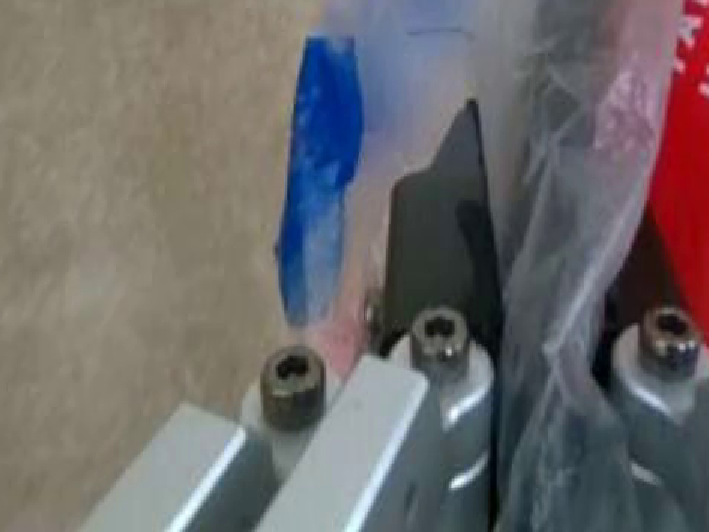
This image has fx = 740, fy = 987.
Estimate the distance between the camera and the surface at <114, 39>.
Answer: 619 millimetres
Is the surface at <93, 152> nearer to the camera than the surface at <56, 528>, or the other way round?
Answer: the surface at <56, 528>
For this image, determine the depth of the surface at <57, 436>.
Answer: 508 millimetres
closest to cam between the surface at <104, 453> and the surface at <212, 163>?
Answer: the surface at <104, 453>
